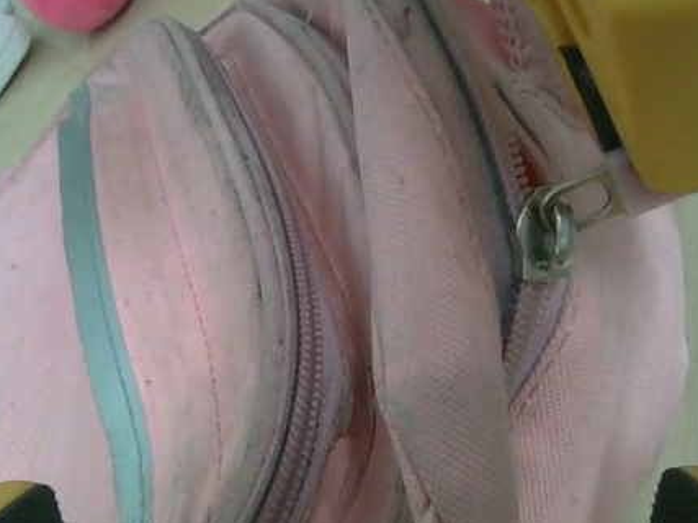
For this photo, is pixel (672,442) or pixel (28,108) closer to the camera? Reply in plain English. Pixel (672,442) is closest.
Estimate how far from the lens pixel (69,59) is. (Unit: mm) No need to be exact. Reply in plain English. I'd estimate 486 mm.
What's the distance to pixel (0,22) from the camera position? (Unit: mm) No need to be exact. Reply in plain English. 498 mm.
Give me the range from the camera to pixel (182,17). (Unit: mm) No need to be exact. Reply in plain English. Depth: 434 mm.
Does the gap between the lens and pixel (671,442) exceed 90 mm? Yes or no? Yes.
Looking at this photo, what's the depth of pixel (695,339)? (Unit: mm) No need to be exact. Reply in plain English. Estimated at 183 mm.
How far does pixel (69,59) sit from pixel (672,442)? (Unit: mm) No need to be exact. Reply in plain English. Around 480 mm, point to point.
